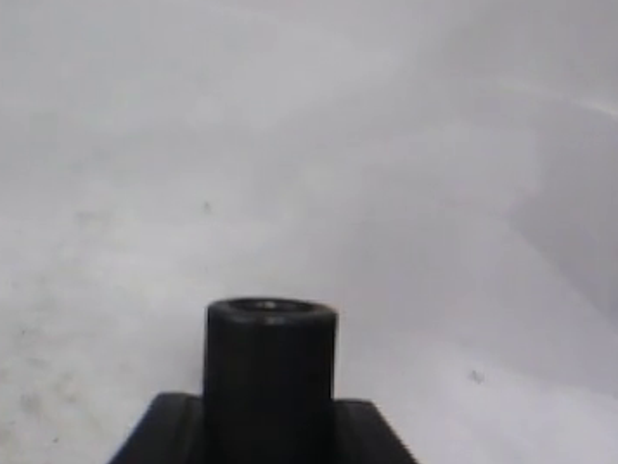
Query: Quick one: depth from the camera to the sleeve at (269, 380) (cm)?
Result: Approx. 10.8 cm.
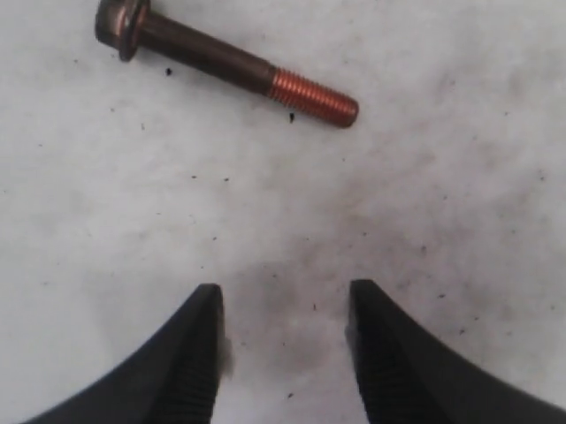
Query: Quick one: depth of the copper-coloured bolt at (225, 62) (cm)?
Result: Approx. 11.3 cm.
